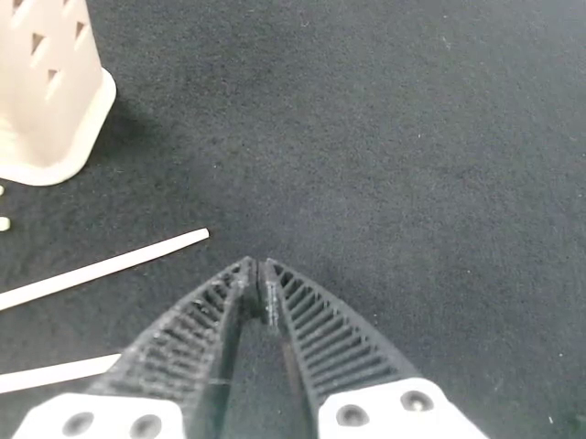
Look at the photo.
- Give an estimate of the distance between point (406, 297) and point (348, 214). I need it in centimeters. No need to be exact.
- 5 centimeters.
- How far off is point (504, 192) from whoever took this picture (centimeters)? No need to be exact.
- 22 centimeters.
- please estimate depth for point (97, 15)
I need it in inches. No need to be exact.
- 9 inches.
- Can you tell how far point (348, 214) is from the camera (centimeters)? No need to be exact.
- 20 centimeters.
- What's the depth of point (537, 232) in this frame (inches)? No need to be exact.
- 8 inches.
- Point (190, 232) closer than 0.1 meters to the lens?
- No.
